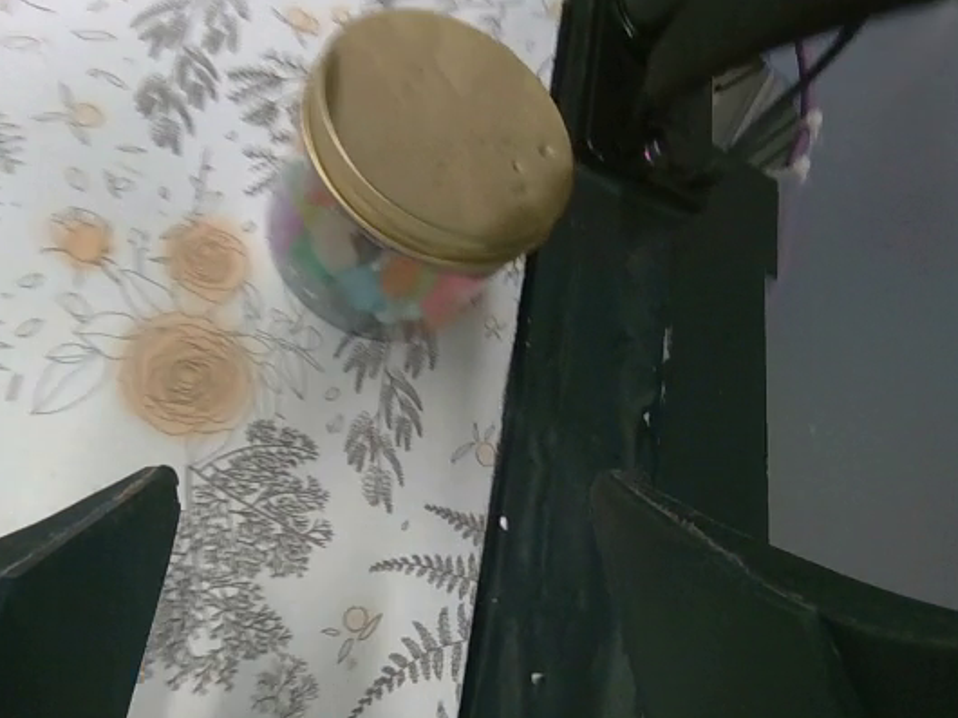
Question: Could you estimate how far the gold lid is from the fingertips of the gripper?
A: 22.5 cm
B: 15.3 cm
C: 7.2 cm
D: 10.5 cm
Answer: D: 10.5 cm

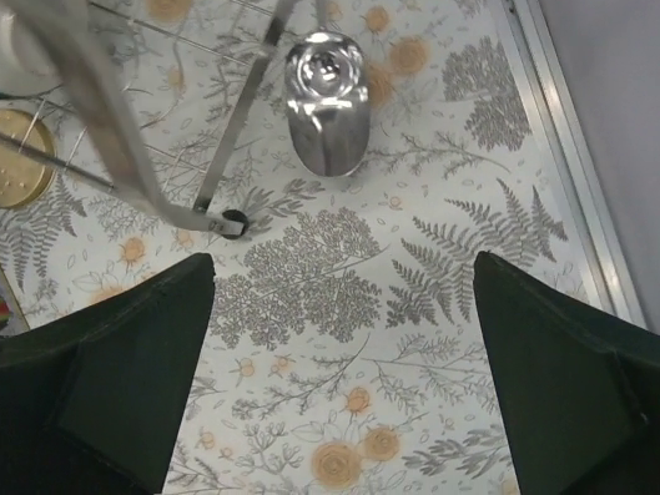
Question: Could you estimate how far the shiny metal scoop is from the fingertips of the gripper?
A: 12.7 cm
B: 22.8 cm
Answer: B: 22.8 cm

